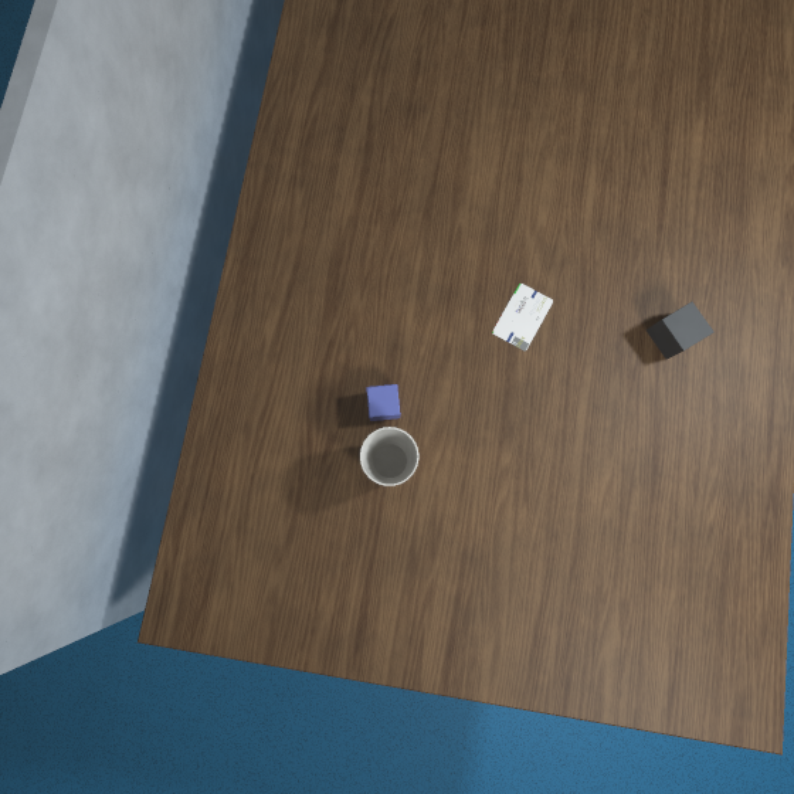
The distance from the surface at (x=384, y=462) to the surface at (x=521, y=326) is 269 mm.
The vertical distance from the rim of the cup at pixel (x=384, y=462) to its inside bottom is 92 mm.
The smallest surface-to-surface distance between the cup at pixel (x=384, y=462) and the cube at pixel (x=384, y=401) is 25 mm.
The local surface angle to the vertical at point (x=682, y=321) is 90 degrees.
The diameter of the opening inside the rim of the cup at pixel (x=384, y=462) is 66 mm.
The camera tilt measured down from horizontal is 80 degrees.
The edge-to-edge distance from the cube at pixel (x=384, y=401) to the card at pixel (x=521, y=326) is 156 mm.
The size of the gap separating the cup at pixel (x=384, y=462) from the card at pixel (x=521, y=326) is 202 mm.
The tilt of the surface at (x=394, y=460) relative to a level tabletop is 0 degrees.
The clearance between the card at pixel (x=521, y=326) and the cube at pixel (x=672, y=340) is 135 mm.
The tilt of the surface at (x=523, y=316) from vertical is 90 degrees.
